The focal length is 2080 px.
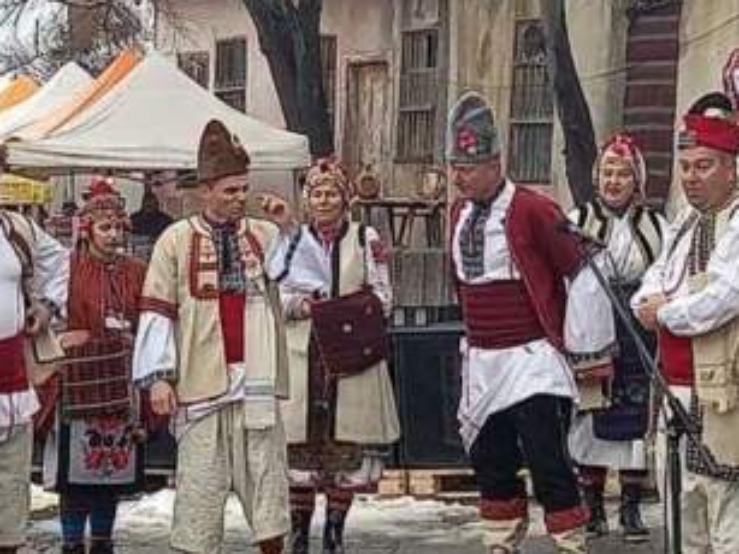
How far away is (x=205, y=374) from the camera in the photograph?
8.49 metres

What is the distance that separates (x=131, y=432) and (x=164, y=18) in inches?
703

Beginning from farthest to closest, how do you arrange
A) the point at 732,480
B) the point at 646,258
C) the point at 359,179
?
the point at 359,179 > the point at 646,258 > the point at 732,480

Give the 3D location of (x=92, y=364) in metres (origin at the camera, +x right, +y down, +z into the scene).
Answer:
(-1.28, 0.41, 9.59)

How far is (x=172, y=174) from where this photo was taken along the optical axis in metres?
18.8

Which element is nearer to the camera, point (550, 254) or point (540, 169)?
point (550, 254)

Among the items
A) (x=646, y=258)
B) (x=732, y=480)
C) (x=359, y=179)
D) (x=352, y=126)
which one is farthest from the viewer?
(x=352, y=126)

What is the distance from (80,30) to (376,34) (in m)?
5.23

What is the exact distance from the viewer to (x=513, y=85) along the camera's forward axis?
2200 centimetres

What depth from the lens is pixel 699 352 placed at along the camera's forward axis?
25.2 feet

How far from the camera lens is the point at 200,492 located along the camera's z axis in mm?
8493

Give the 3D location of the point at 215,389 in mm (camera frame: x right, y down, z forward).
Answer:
(-629, 457, 8487)

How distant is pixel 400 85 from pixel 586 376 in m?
14.9

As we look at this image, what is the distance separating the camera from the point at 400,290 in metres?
22.4

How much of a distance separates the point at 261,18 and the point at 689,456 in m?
14.0

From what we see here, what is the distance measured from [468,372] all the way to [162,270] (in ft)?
4.33

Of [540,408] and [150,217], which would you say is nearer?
[540,408]

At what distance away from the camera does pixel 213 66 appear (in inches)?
1052

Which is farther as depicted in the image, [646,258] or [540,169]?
[540,169]

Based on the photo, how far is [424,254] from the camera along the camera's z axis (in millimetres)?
22461

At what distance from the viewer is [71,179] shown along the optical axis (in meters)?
27.8

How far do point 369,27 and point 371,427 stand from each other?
14437mm

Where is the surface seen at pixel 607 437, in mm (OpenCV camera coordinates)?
(1174, 788, 10308)
